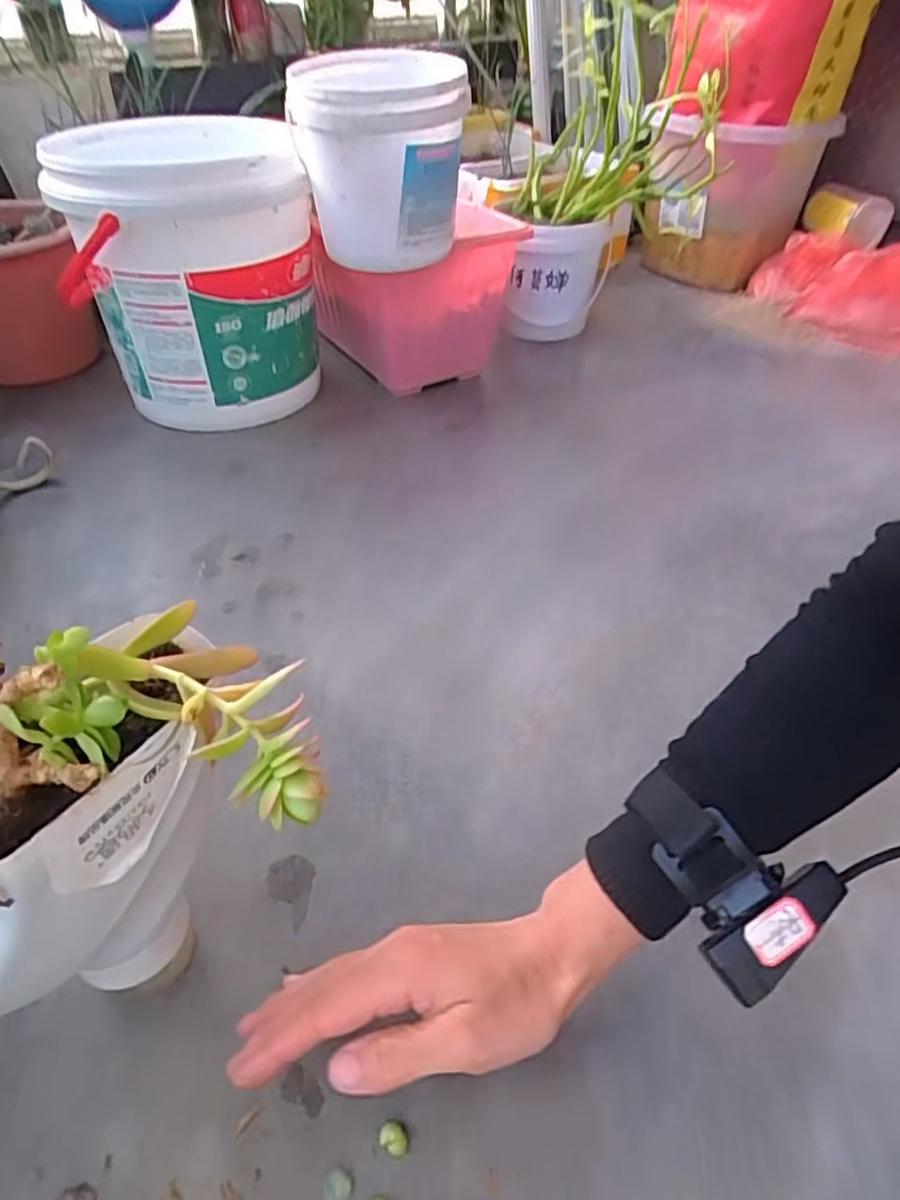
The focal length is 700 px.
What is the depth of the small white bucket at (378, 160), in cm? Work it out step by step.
Edge pixels: (378, 48), (378, 273)
True span ≈ 21.6 cm
Apparent span = 273 - 48 = 225 px
Depth = focal length · true span / apparent span = 700 · 21.6 / 225 = 67.2 cm
